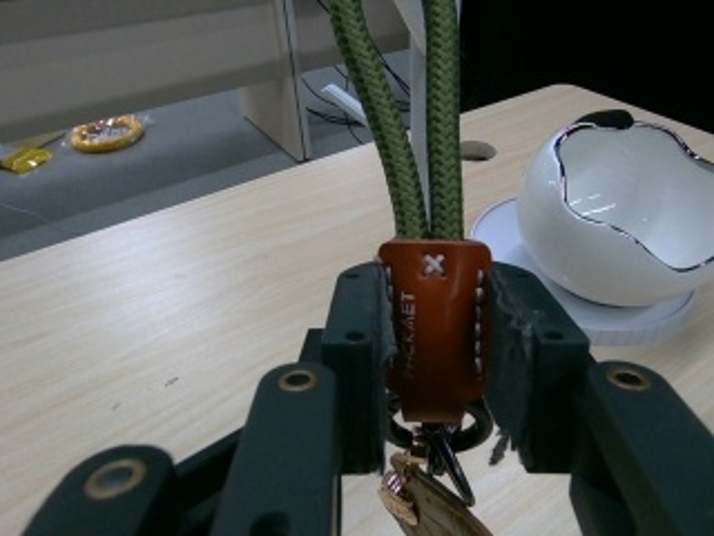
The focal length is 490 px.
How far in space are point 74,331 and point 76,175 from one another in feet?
5.77

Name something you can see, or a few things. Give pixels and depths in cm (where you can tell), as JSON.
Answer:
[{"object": "yellow roll", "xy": [105, 135], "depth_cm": 201.6}, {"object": "tag", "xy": [425, 479]}]

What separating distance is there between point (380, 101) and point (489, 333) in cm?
5.8

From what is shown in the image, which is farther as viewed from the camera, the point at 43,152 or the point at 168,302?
the point at 43,152

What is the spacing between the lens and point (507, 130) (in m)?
0.57

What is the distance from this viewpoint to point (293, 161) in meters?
1.85

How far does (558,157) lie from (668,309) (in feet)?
0.44

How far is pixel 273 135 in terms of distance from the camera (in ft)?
6.39

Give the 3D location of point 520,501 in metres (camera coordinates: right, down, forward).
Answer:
(0.084, 0.120, 0.241)

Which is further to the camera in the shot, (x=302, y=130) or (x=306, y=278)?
(x=302, y=130)

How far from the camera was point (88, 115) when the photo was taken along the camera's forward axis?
1409mm

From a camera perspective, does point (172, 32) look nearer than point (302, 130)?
Yes

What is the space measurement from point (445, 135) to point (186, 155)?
199.5 centimetres

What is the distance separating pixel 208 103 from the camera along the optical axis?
91.13 inches

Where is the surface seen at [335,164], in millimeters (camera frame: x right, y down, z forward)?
(-22, -112, 526)

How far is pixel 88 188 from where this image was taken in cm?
178.3

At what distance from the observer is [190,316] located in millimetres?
360

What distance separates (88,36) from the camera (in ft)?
4.29
